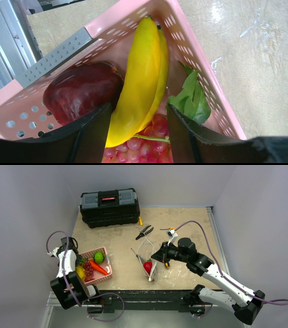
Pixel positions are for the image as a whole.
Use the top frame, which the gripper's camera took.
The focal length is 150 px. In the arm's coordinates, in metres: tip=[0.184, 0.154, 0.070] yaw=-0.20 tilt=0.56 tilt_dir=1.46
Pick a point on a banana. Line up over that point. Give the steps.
Banana: at (143, 77)
Spot straight below the gripper: (138, 106)
Gap right in the picture ≈ 0.005 m
Gap up in the picture ≈ 0.031 m
Picture right, in the arm's axes = (cos(yaw), sin(yaw)) = (cos(-0.20), sin(-0.20)) = (0.980, -0.199)
Picture up, in the arm's axes = (-sin(yaw), cos(yaw)) = (0.199, 0.980)
Move = gap right × picture right + gap up × picture up = 0.005 × (0.980, -0.199) + 0.031 × (0.199, 0.980) = (0.011, 0.029) m
Target = tip + move = (0.184, 0.154) + (0.011, 0.029) = (0.195, 0.183) m
Distance to move = √(0.011² + 0.029²) = 0.031 m
Lined up already (within 0.02 m)? 0.031 ≥ 0.02, so no
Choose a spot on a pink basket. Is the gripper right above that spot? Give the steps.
Pink basket: at (200, 61)
Spot straight below the gripper: (138, 106)
Gap right in the picture ≈ 0.049 m
Gap up in the picture ≈ 0.049 m
Picture right, in the arm's axes = (cos(yaw), sin(yaw)) = (cos(-0.20), sin(-0.20)) = (0.980, -0.199)
Picture up, in the arm's axes = (-sin(yaw), cos(yaw)) = (0.199, 0.980)
Move = gap right × picture right + gap up × picture up = 0.049 × (0.980, -0.199) + 0.049 × (0.199, 0.980) = (0.058, 0.038) m
Target = tip + move = (0.184, 0.154) + (0.058, 0.038) = (0.242, 0.192) m
Distance to move = √(0.058² + 0.038²) = 0.069 m
Lined up (within 0.02 m)? 0.069 ≥ 0.02, so no
